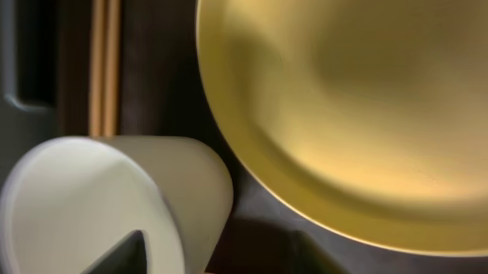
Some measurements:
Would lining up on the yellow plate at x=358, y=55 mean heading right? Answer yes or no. yes
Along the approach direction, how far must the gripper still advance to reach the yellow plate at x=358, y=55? 7.5 centimetres
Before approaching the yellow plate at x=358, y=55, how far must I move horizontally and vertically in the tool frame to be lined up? right by 6.4 centimetres and up by 4.7 centimetres
